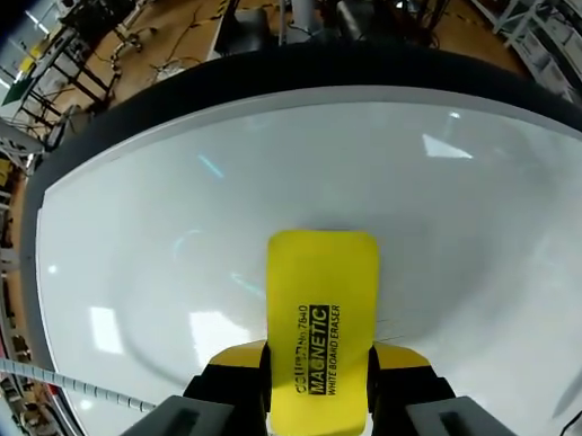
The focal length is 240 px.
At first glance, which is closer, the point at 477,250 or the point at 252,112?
the point at 477,250

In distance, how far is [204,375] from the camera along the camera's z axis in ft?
0.216

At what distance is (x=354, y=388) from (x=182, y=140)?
181 millimetres

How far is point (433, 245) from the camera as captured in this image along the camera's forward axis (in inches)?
4.63

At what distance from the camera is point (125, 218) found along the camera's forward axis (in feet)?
0.490

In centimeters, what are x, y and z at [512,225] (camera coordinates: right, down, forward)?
(15.1, 0.1, 11.1)

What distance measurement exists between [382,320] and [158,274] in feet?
0.466

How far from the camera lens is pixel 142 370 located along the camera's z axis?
127 millimetres

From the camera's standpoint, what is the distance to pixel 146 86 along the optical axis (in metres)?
1.253

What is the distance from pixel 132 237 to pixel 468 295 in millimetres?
229

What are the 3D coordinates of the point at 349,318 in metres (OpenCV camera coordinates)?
(0.022, 0.039, 0.085)

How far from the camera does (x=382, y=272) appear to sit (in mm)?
119

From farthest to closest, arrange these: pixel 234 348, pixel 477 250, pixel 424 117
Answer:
pixel 424 117, pixel 477 250, pixel 234 348

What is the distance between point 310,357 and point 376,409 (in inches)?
1.35

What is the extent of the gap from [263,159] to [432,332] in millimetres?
145

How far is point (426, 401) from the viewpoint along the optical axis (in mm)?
45

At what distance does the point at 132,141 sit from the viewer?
163 millimetres

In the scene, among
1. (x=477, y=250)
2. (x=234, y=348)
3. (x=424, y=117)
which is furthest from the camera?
(x=424, y=117)

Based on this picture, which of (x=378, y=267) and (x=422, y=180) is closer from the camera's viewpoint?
(x=378, y=267)

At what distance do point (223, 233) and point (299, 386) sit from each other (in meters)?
0.092

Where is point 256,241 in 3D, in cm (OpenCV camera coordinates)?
(-1.9, 1.3, 13.2)

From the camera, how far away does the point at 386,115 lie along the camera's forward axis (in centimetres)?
13.6

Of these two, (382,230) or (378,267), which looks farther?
(382,230)
